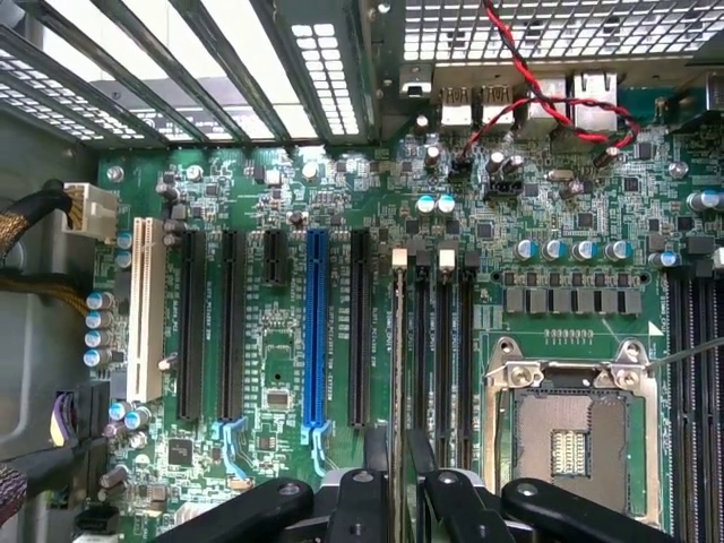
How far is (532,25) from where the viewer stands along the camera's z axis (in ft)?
0.502

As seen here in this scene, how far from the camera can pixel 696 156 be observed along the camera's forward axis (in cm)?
20.3

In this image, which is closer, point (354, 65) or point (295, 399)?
point (354, 65)

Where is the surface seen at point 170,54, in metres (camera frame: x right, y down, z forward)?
(-0.060, -0.070, 0.140)

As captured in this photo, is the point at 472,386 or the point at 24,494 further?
the point at 472,386

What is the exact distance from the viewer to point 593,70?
0.178 meters

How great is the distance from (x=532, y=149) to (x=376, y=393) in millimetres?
137

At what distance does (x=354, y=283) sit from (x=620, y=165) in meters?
0.136

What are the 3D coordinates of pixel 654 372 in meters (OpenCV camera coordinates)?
(0.132, 0.043, 0.198)

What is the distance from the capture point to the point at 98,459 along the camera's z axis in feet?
0.688

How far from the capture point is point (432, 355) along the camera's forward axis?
20.7 centimetres

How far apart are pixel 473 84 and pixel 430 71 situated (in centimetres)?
2.2

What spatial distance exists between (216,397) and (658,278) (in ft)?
0.702

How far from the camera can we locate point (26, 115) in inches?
7.24

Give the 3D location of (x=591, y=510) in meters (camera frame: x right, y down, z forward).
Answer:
(0.045, 0.046, 0.087)

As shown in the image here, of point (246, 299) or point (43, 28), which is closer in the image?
point (43, 28)

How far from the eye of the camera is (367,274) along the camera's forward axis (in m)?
0.206

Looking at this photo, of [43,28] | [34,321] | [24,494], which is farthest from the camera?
[34,321]

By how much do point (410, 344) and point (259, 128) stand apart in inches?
4.76

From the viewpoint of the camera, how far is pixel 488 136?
0.693 feet

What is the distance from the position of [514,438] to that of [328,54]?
17.6 cm

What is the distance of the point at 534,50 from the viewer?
169mm

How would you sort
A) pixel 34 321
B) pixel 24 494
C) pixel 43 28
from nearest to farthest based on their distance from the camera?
1. pixel 43 28
2. pixel 24 494
3. pixel 34 321
